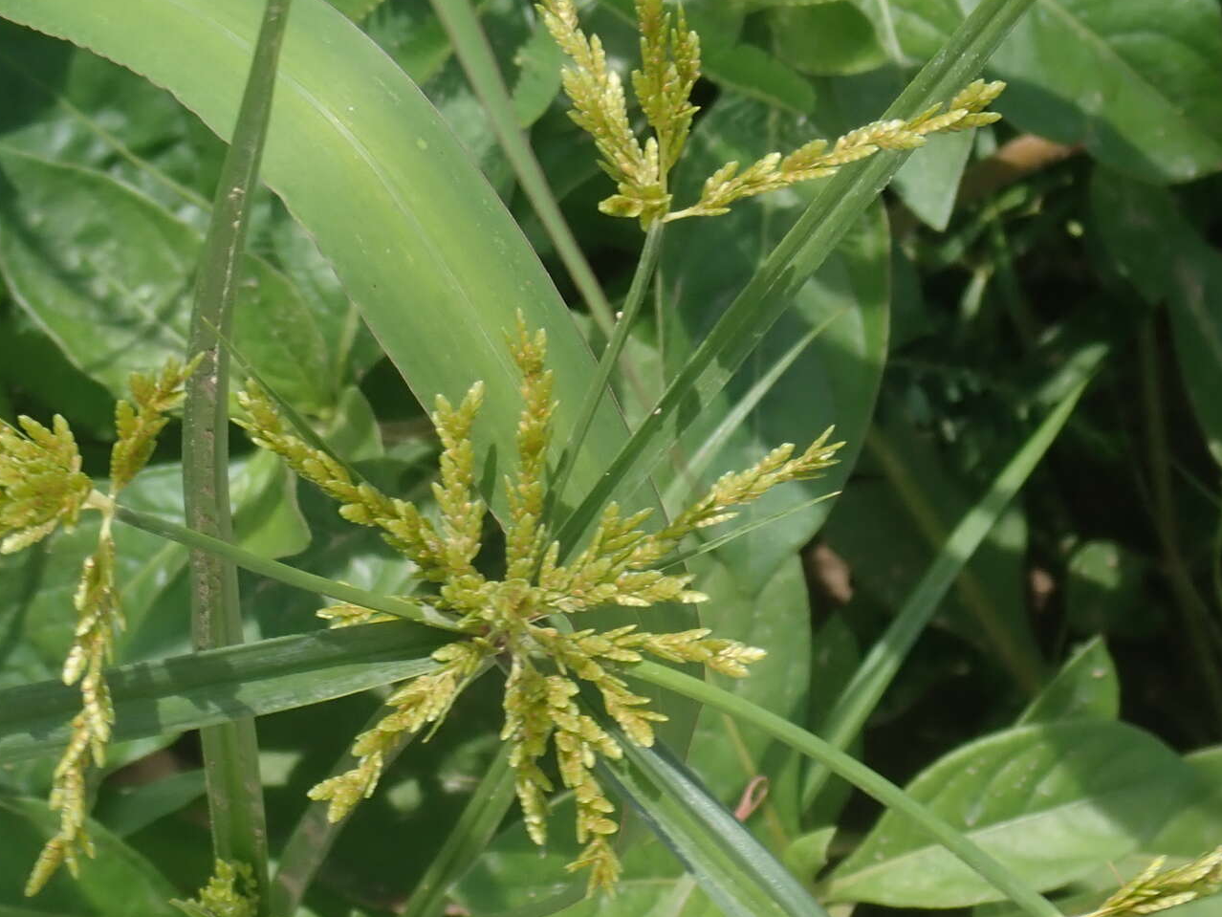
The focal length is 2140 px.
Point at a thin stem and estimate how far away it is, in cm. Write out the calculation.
Location: (859, 781)
Edge pixels: (636, 664), (1062, 914)
Size in pixels = √((1062 − 636)² + (914 − 664)²) = 494 px
Real size ≈ 4.2 cm
Distance = focal length × real size ÷ size in pixels = 2140 × 4.2 ÷ 494 = 18.2 cm
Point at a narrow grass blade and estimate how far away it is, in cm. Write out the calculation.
Location: (941, 578)
Edge pixels: (804, 796), (1098, 346)
Size in pixels = √((1098 − 804)² + (796 − 346)²) = 538 px
Real size ≈ 6.7 cm
Distance = focal length × real size ÷ size in pixels = 2140 × 6.7 ÷ 538 = 26.7 cm
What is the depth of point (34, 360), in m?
0.27
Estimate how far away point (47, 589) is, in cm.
25.5
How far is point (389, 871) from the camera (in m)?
0.28
